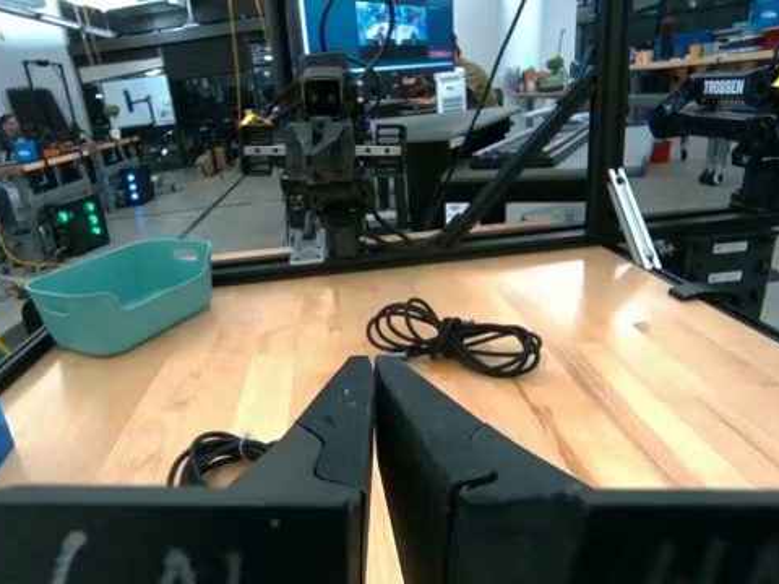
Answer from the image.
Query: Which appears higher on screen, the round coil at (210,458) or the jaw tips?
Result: the jaw tips
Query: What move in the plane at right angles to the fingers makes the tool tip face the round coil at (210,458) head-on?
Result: left 8.8cm, then down 17.4cm
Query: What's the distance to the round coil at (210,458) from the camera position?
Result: 36.5cm
